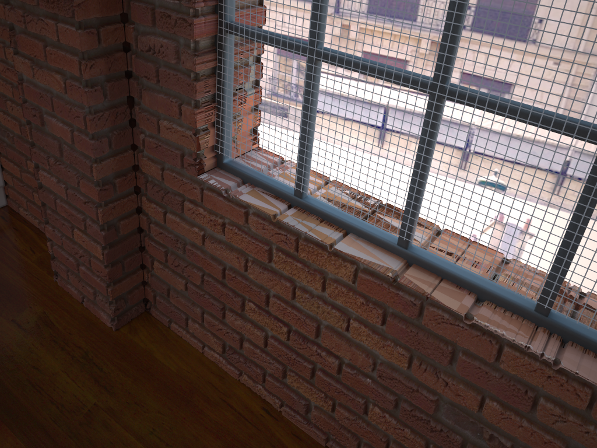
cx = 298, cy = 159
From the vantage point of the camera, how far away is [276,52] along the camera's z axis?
5.18 meters

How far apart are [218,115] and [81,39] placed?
15.6 inches

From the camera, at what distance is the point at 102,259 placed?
1679 mm

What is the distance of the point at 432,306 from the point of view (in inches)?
43.0

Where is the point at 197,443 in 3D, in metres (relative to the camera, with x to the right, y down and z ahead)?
(-0.29, 0.82, 1.48)

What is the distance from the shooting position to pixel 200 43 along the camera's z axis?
129cm

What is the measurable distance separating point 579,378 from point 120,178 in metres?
1.29

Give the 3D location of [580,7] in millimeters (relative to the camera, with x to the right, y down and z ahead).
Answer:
(2107, -1130, 3826)

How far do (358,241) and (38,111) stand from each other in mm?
1088

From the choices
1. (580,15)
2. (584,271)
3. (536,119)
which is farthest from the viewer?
(584,271)

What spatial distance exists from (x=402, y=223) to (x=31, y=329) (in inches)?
55.0

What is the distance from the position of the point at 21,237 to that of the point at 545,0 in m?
3.84

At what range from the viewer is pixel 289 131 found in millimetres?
5483

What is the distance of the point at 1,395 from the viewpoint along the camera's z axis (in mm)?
1558

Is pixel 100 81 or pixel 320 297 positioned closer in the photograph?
pixel 320 297

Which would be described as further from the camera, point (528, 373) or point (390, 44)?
point (390, 44)

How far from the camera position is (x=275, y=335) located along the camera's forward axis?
4.87 ft

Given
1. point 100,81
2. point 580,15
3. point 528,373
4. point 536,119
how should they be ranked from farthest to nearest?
point 580,15, point 100,81, point 528,373, point 536,119

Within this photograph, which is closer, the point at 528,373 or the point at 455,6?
the point at 455,6

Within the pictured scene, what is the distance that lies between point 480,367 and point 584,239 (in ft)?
13.3

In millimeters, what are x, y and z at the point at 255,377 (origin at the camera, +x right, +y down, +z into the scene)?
(-134, 681, 1605)

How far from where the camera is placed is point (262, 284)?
56.0 inches

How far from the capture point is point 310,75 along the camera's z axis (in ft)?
3.88
